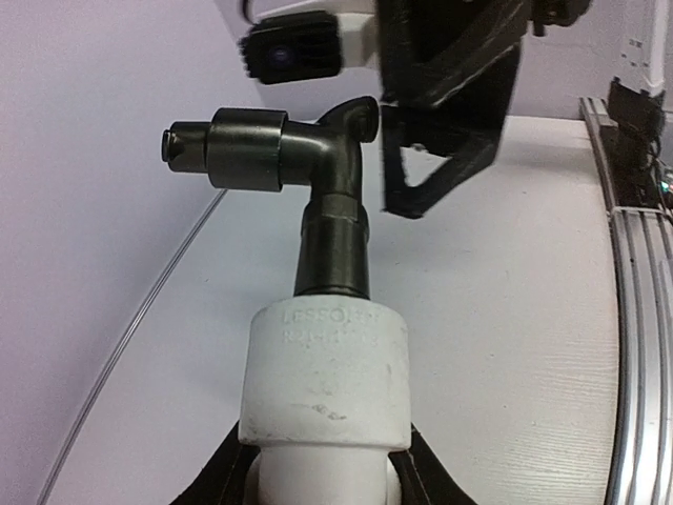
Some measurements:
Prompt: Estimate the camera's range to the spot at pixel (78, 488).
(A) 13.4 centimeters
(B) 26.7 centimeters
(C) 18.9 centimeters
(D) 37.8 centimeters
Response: D

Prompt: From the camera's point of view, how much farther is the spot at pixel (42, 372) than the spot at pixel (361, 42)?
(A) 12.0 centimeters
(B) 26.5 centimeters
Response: B

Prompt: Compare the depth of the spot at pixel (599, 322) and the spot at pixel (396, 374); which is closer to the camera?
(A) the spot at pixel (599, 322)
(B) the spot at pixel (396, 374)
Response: B

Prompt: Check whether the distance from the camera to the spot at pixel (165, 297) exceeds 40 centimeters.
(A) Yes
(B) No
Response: A

